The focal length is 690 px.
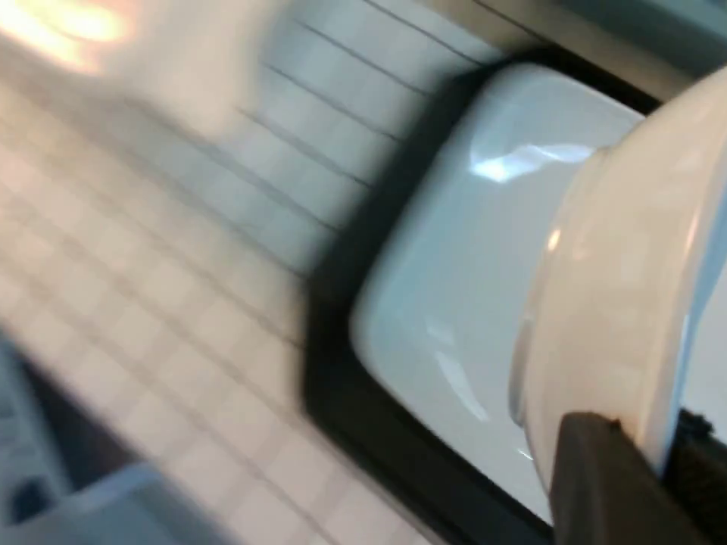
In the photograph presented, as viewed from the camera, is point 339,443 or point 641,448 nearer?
point 641,448

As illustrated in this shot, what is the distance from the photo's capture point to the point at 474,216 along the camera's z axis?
0.447 m

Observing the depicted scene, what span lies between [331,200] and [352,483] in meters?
0.184

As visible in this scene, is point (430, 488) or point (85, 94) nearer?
point (430, 488)

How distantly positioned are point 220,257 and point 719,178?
0.390 metres

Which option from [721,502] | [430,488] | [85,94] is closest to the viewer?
[721,502]

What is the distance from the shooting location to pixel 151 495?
1.403ft

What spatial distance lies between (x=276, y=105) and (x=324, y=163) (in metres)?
0.057

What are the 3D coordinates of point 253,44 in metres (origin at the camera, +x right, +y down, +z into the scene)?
(-0.078, -0.163, 0.494)

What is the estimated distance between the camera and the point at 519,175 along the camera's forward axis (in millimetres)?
450

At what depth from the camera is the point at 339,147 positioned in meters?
0.471

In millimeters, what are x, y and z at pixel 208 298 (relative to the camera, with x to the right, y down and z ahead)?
(-102, 17, 455)

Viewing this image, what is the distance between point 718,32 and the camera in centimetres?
37.0

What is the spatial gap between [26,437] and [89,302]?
95 millimetres

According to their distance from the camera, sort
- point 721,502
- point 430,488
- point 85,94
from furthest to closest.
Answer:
1. point 85,94
2. point 430,488
3. point 721,502

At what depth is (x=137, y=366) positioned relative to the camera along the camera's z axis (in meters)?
0.448

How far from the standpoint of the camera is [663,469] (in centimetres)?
9.7

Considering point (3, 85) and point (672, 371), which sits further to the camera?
point (3, 85)

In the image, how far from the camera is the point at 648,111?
453mm

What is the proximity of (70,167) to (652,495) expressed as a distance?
0.483 meters

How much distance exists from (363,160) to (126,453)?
245 mm

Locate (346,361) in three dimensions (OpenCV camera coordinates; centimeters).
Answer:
(-1.1, 5.6, 43.2)

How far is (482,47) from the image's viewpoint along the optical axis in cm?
47.8
